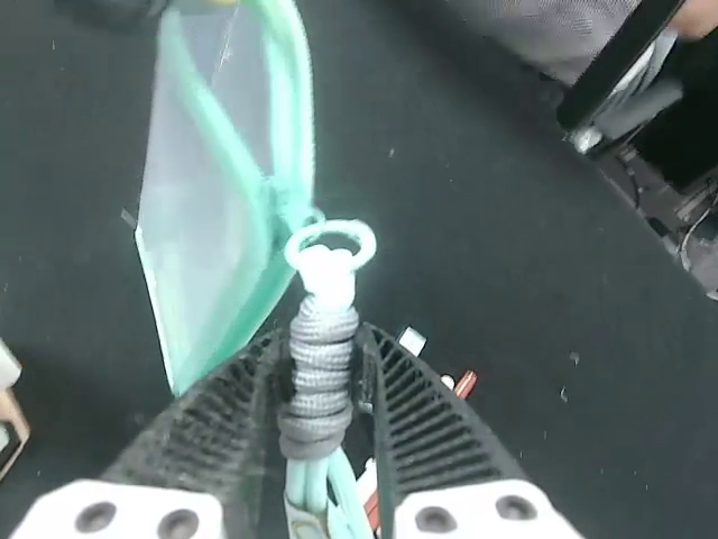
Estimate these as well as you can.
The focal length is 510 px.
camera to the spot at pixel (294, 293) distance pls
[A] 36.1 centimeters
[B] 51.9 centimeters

A

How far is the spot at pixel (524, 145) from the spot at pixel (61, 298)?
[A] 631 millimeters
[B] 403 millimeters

B

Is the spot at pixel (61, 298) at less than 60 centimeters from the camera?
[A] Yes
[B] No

A

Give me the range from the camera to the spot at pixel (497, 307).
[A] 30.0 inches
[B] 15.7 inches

B

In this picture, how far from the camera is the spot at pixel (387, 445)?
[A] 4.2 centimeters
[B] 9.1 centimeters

B

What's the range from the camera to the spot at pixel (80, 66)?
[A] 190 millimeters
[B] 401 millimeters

B

